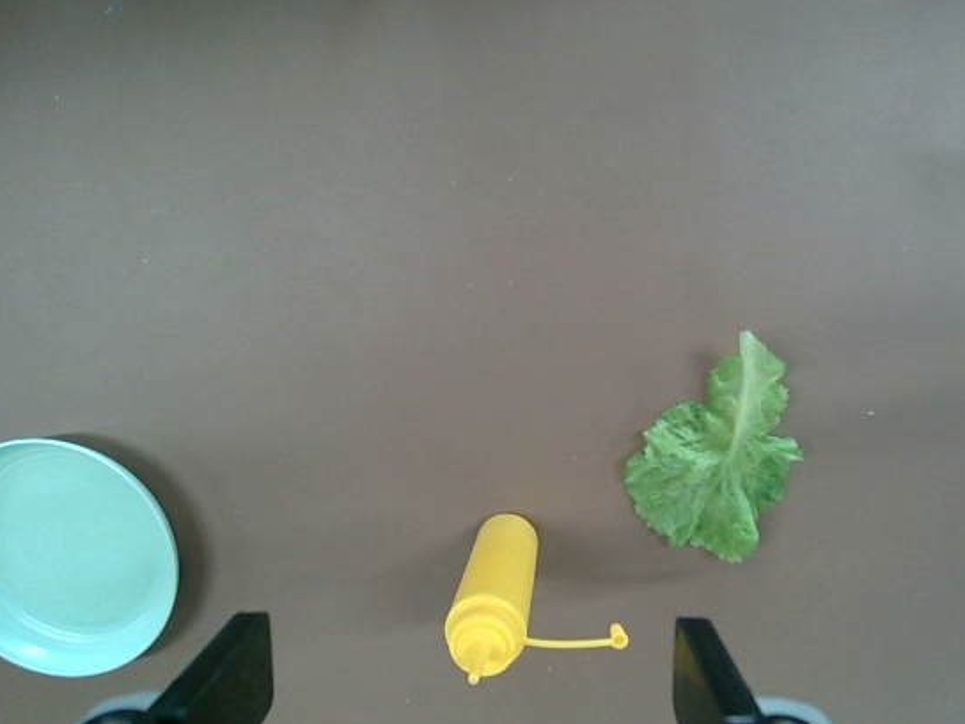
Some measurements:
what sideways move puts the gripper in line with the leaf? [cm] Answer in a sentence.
I'd say 14.8 cm right.

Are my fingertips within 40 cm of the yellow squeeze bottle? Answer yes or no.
yes

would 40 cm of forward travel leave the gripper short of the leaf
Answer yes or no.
no

